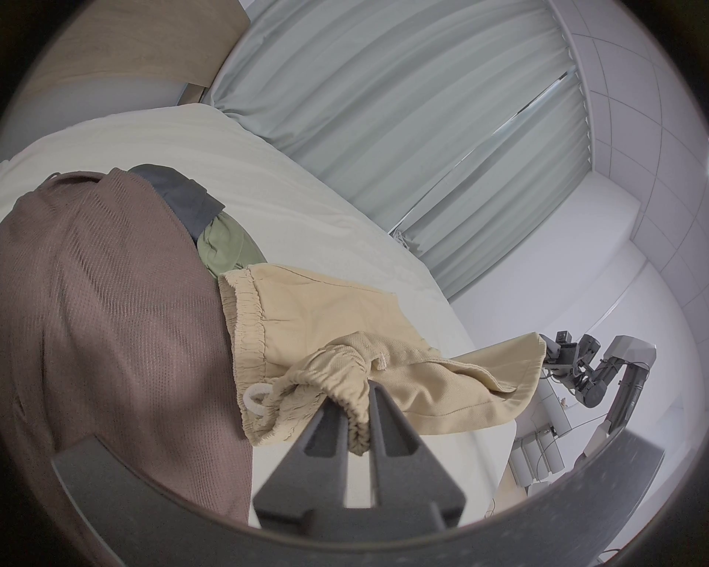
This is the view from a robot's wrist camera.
What's the z-distance of the surface at (512, 321) from the camera?
1656 millimetres

What's the z-distance of the surface at (335, 199) from the camera?
938 millimetres

What's the z-distance of the surface at (227, 144) from the camera?
451 millimetres

